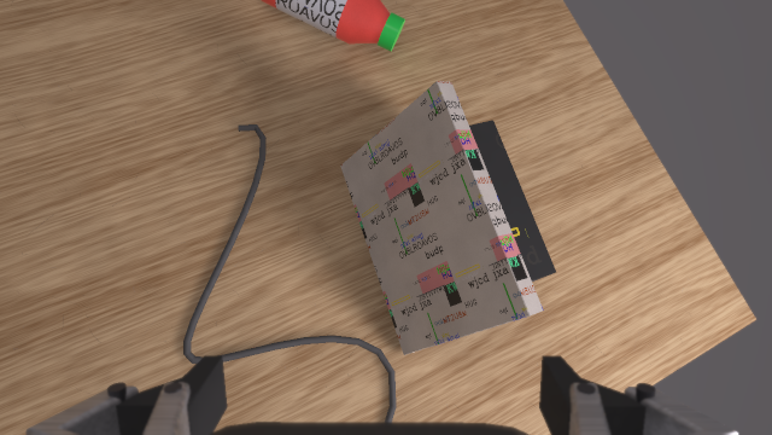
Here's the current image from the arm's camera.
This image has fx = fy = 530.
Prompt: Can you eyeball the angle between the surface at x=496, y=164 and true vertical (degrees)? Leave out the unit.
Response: 90

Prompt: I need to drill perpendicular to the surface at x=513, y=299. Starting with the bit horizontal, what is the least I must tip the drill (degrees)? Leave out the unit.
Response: 25

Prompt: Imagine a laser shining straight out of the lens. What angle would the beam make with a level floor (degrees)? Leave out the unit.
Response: 69

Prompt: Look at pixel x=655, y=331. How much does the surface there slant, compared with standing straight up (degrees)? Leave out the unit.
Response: 90

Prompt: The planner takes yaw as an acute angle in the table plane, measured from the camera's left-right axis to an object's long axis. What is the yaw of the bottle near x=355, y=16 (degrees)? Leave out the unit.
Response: 23

